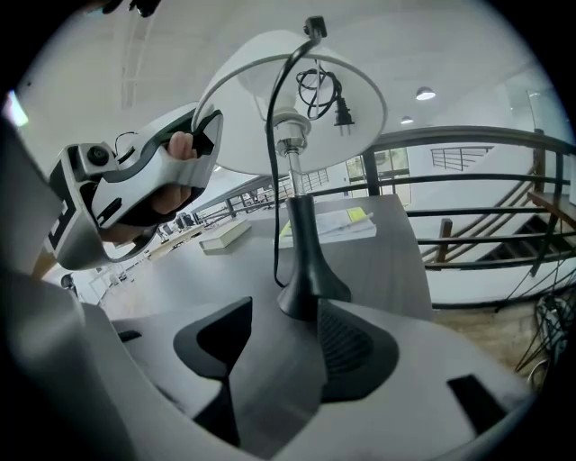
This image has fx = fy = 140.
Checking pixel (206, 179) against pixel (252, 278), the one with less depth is pixel (206, 179).
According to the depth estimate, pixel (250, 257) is 14.8 inches from the camera.
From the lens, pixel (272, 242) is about 16.7 inches away.
